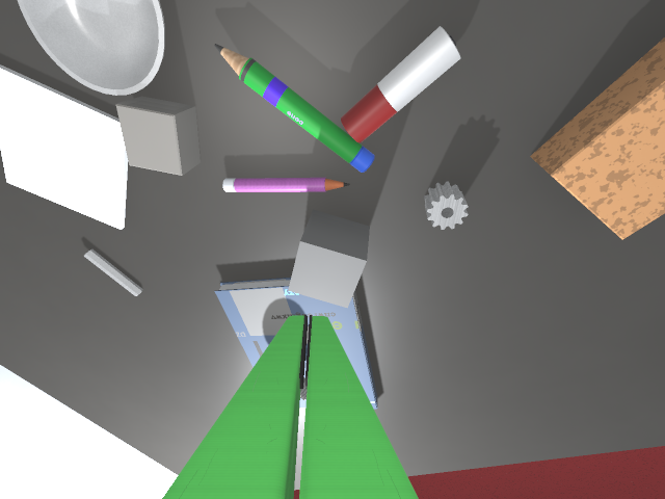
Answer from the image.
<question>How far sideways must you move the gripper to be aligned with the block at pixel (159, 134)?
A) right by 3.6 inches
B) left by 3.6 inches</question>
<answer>B)</answer>
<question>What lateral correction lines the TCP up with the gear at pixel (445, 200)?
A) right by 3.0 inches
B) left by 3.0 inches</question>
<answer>A)</answer>
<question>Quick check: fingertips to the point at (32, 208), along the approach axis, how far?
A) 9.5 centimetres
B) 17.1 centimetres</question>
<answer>B)</answer>
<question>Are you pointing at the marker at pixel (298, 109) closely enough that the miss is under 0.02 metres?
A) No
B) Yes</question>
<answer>A)</answer>
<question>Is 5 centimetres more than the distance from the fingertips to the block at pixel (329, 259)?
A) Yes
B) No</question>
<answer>B)</answer>
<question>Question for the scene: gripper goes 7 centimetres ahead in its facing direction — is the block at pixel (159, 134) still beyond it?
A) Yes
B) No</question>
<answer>A)</answer>
